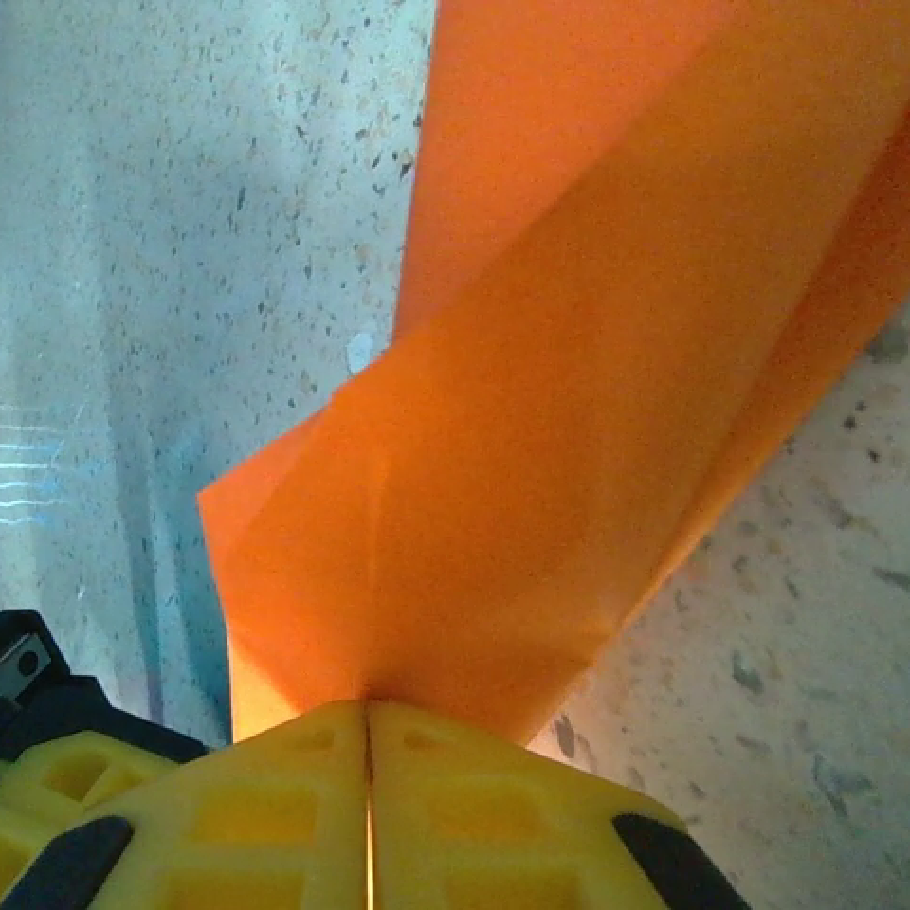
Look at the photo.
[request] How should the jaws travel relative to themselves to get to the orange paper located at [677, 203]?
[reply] Right 2.8 cm / up 6.3 cm / forward 0.4 cm
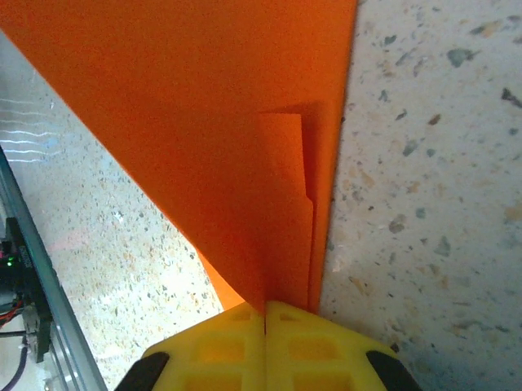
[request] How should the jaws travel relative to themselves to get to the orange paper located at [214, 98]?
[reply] Left 1.6 cm / up 5.7 cm / forward 3.4 cm
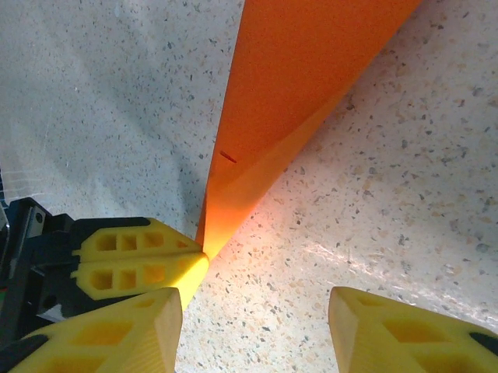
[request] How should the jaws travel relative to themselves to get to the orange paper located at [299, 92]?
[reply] Right 1.9 cm / up 5.2 cm / forward 6.3 cm
